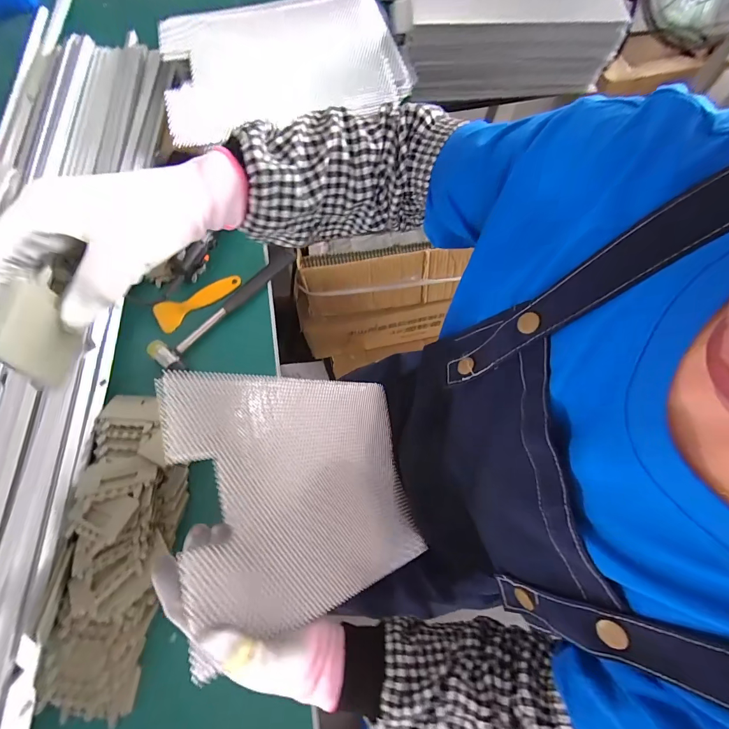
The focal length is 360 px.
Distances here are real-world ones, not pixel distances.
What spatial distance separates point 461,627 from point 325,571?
0.500 feet

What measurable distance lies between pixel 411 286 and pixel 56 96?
2.181 ft

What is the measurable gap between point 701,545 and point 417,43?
0.691m

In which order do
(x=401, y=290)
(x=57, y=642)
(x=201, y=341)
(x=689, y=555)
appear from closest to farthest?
1. (x=689, y=555)
2. (x=57, y=642)
3. (x=201, y=341)
4. (x=401, y=290)

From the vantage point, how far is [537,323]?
24.9 centimetres

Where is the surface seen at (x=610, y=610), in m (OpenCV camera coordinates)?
(0.146, 0.146, 0.209)

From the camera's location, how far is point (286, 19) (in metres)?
0.570

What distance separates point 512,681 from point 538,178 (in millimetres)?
398

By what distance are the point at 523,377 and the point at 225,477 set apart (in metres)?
0.281

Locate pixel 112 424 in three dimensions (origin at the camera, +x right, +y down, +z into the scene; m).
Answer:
(-0.311, 0.074, 0.446)

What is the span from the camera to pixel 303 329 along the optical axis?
32.17 inches

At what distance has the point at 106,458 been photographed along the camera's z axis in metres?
0.428

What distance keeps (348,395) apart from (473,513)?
0.257m

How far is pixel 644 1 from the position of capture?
1.028m

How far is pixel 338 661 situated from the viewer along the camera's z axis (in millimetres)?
312

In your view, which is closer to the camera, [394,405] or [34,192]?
[34,192]

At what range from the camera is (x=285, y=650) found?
28.1cm

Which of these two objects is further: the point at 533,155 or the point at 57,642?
the point at 57,642

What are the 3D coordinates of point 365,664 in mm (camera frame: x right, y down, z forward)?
(1, 284, 337)

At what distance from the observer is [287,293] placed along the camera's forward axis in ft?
3.537

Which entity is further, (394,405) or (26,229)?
(394,405)

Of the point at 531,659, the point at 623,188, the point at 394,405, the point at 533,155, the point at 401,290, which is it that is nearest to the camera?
the point at 623,188

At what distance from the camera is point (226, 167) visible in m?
0.260
